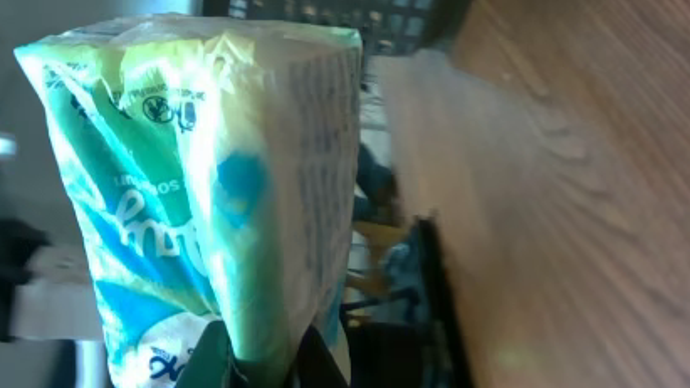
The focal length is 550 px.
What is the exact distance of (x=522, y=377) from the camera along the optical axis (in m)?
0.407

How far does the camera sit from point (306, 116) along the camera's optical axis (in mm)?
75

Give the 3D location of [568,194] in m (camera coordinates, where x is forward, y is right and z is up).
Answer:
(0.383, 0.147, 0.001)

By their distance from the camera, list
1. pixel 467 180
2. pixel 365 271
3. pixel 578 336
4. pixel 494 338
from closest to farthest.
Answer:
pixel 578 336
pixel 494 338
pixel 467 180
pixel 365 271

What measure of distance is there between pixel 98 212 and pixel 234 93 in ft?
0.129

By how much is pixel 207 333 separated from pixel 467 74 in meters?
0.513

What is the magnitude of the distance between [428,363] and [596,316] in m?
0.185

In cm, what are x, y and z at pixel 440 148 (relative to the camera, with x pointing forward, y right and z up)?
(60.1, 10.1, 5.0)

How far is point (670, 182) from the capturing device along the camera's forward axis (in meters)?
0.305

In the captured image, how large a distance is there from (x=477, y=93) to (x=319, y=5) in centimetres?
17.8

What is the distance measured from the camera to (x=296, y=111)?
0.072m

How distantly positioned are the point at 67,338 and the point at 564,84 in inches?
16.34

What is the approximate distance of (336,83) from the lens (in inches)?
3.28

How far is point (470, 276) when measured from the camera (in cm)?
50.0

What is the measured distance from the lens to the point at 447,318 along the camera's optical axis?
0.524 metres

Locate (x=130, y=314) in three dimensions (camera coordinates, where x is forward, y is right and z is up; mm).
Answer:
(97, -39, -22)

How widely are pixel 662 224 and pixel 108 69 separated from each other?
307 millimetres

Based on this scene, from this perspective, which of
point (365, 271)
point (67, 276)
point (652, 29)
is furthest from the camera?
point (365, 271)

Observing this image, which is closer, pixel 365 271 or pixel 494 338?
pixel 494 338

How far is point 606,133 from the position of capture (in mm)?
354

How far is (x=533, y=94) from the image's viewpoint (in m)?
0.439

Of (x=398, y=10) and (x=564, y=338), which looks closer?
(x=564, y=338)

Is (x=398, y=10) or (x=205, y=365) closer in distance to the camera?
(x=205, y=365)
